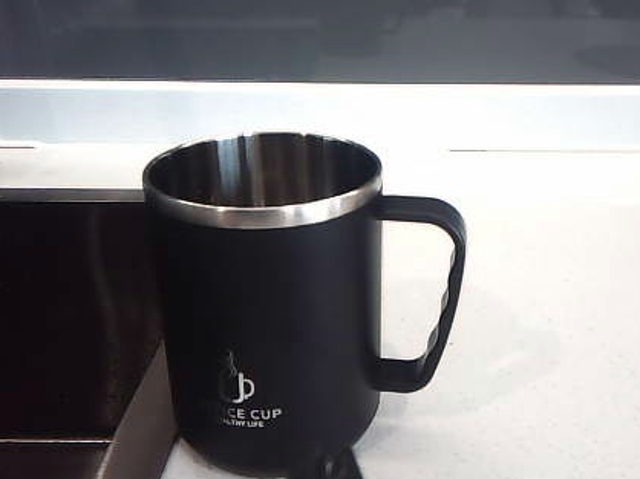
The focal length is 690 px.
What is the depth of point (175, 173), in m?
0.254
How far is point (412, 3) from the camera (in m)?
0.592
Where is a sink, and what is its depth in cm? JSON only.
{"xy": [5, 314], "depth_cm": 47.3}
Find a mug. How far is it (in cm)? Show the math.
Pixel: (267, 299)
Edge pixels: (162, 320), (462, 278)
Size in pixels = √((462 − 162)² + (320 − 278)²) = 303 px
Actual size ≈ 10.7 cm
Distance from the camera = focal length × actual size / size in pixels = 690 × 10.7 / 303 = 24.4 cm
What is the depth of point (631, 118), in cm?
62.1
